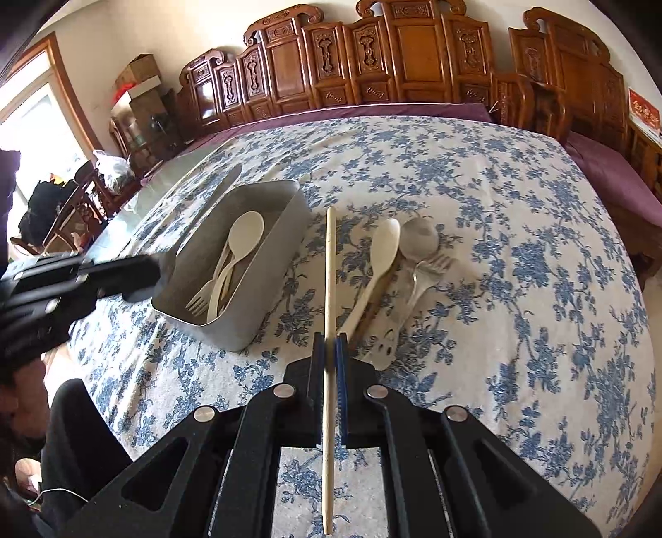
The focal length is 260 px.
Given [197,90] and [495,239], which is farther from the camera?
[197,90]

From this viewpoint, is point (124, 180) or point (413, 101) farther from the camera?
point (124, 180)

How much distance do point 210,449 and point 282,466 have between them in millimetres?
140

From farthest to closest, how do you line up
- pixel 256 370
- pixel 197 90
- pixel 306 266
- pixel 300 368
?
pixel 197 90, pixel 306 266, pixel 256 370, pixel 300 368

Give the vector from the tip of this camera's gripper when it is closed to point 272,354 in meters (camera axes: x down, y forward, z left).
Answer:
(0.032, 0.092, 0.052)

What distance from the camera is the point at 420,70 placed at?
0.818 meters

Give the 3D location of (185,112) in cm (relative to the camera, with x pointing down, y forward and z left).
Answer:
(-131.5, 145.0, 113.7)

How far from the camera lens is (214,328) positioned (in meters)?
0.197

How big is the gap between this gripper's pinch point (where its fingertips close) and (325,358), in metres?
0.023

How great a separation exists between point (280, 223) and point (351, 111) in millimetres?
1006

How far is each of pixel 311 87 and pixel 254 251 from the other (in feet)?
4.103

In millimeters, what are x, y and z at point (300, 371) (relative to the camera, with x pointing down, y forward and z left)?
(35, 93, 11)

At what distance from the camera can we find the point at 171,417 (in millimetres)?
197

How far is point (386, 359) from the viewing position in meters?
0.188

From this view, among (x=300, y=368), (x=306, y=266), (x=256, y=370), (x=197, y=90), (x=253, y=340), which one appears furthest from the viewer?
(x=197, y=90)

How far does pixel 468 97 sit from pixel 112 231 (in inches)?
59.48

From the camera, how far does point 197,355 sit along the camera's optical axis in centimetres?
23.9

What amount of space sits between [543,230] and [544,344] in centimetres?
15.8

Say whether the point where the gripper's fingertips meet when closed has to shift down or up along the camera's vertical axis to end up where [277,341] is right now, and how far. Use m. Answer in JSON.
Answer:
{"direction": "down", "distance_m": 0.021}

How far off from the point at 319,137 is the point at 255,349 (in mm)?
494

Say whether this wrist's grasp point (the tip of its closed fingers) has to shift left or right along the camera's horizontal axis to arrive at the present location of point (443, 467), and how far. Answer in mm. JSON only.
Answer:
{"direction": "right", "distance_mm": 32}

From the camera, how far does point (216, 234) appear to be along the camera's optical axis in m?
0.320

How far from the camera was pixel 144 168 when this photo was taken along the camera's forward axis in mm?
1354

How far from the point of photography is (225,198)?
1.064ft

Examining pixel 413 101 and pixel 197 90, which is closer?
pixel 413 101

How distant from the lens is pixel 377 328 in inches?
8.43

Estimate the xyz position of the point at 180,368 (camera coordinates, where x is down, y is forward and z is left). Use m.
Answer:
(0.097, 0.233, 0.164)
